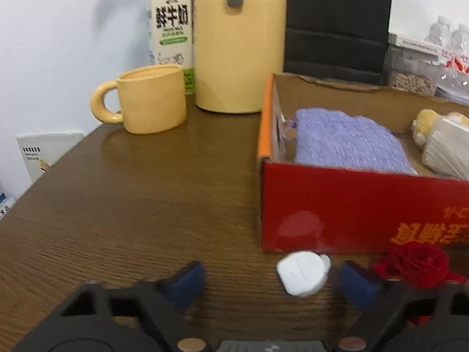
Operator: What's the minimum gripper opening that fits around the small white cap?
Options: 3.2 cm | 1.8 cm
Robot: 3.2 cm
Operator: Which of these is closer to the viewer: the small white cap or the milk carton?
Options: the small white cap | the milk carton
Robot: the small white cap
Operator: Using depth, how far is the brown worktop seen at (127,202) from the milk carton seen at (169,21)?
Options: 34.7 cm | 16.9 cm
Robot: 34.7 cm
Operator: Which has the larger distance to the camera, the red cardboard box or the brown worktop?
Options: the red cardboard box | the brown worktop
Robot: the brown worktop
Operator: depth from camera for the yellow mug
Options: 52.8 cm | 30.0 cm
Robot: 30.0 cm
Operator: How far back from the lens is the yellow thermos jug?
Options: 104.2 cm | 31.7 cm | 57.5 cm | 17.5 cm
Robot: 31.7 cm
